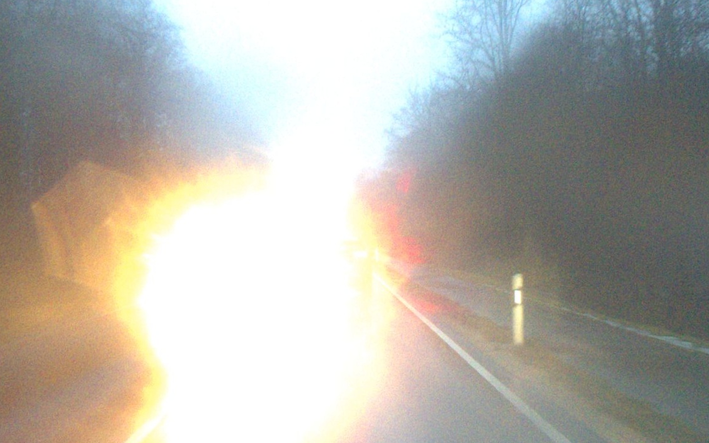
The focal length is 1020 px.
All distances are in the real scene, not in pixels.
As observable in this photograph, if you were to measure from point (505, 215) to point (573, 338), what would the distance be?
40.5 meters

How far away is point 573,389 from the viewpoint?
10.6 metres

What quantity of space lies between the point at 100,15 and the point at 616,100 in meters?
17.7

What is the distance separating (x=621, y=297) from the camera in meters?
33.8

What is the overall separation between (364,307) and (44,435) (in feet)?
56.7

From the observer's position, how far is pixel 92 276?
41100mm

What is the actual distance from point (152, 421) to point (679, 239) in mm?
23310

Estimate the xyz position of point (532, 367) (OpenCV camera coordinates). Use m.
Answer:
(2.23, 1.73, 12.70)

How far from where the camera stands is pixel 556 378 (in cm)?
1134

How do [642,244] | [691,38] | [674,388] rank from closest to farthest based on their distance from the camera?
[674,388] < [691,38] < [642,244]

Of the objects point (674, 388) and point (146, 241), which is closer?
point (674, 388)

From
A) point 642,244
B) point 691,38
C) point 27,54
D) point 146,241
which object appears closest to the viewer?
point 691,38

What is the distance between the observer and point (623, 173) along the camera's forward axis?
3583 cm

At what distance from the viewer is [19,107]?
30659mm

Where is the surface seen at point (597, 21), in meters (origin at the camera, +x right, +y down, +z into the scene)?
(8.04, -6.29, 33.69)

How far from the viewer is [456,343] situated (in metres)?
15.1

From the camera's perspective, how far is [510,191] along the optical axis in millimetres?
55233

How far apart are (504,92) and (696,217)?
1140 inches

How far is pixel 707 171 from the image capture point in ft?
96.7

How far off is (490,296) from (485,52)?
134 feet

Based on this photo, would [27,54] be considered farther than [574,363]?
Yes

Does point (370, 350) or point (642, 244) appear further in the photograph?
point (642, 244)

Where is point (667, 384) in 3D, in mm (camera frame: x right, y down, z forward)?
(3440, 1708, 11147)
